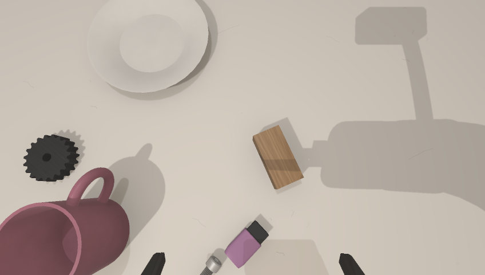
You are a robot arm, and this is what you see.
Prompt: Would a 5cm advance of the TCP along its approach vector fall short of the block near column 277, row 157?
Response: yes

Prompt: fingers -> the plate near column 147, row 42: lateral, vertical, depth in cm?
Response: left by 13.5cm, then up by 12.5cm, then forward by 22.7cm

Prompt: Right or left: which way to slide the gripper toward the gear near column 51, row 158?
Response: left

